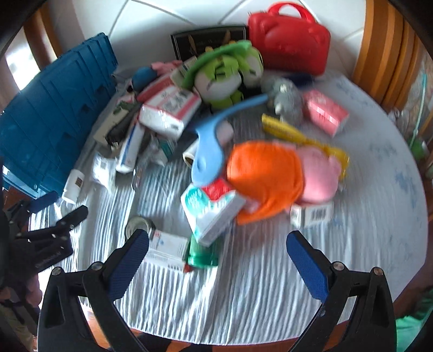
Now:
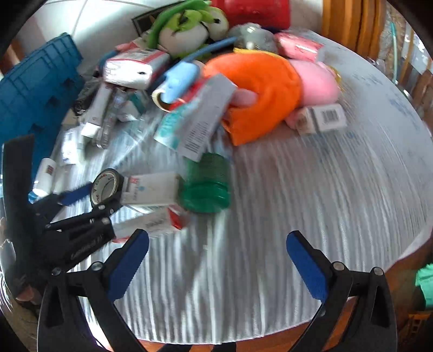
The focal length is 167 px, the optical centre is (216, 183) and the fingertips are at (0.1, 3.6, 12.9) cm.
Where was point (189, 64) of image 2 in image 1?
[217, 148]
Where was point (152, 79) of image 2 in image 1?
[184, 132]
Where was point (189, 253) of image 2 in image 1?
[192, 287]
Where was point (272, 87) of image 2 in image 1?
[275, 196]
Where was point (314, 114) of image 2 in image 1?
[305, 213]
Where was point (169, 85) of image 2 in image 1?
[198, 163]
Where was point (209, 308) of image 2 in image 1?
[197, 322]
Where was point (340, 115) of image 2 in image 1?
[328, 213]
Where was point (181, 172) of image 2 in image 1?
[192, 242]
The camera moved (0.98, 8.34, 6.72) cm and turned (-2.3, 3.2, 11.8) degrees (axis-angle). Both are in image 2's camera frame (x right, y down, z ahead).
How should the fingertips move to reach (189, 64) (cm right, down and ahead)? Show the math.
Same point in image 1: (217, 148)
Lens distortion: too large to triangulate
Estimated depth ≈ 16.2 cm
Right of the camera ≈ -3.3 cm
Down from the camera ≈ -14.4 cm
From the fingertips = (right, down, depth) − fingertips = (-3.3, -14.4, 16.2) − (0.1, 3.6, 12.9) = (-3.4, -18.0, 3.3) cm
Between the fingers? no
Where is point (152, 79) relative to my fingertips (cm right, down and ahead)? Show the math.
Same point in image 1: (184, 132)
Lens distortion: too large to triangulate
Estimated depth ≈ 22.9 cm
Right of the camera ≈ -10.9 cm
Down from the camera ≈ -17.8 cm
From the fingertips = (right, down, depth) − fingertips = (-10.9, -17.8, 22.9) − (0.1, 3.6, 12.9) = (-11.0, -21.4, 10.0) cm
Between the fingers? no
